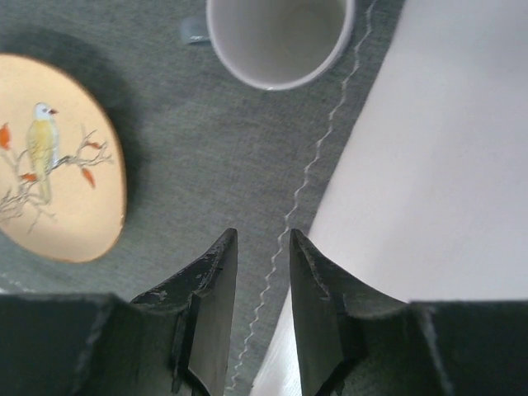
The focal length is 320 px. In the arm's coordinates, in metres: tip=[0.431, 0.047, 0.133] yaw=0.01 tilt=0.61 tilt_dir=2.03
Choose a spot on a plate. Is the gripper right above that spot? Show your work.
Plate: at (63, 186)
Spot straight below the gripper: (306, 169)
Offset right in the picture ~ -0.239 m
Offset up in the picture ~ -0.032 m
Picture right, in the arm's axes = (cos(yaw), sin(yaw)) = (cos(0.01), sin(0.01)) = (1.000, 0.010)
Picture up, in the arm's axes = (-sin(yaw), cos(yaw)) = (-0.010, 1.000)
Move = offset right * picture right + offset up * picture up = -0.239 * (1.000, 0.010) + (-0.032) * (-0.010, 1.000) = (-0.239, -0.034) m
New position = tip + move = (0.431, 0.047) + (-0.239, -0.034) = (0.192, 0.013) m
Distance to move = sqrt((-0.239)**2 + (-0.034)**2) = 0.241 m
Lined up (within 0.02 m)? 0.241 >= 0.02, so no
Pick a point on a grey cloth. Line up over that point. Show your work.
Grey cloth: at (219, 150)
Spot straight below the gripper: (306, 169)
Offset right in the picture ~ -0.074 m
Offset up in the picture ~ 0.011 m
Picture right, in the arm's axes = (cos(yaw), sin(yaw)) = (cos(0.01), sin(0.01)) = (1.000, 0.010)
Picture up, in the arm's axes = (-sin(yaw), cos(yaw)) = (-0.010, 1.000)
Move = offset right * picture right + offset up * picture up = -0.074 * (1.000, 0.010) + 0.011 * (-0.010, 1.000) = (-0.074, 0.010) m
New position = tip + move = (0.431, 0.047) + (-0.074, 0.010) = (0.357, 0.057) m
Distance to move = sqrt((-0.074)**2 + 0.010**2) = 0.075 m
Already lined up (within 0.02 m)? 0.075 >= 0.02, so no
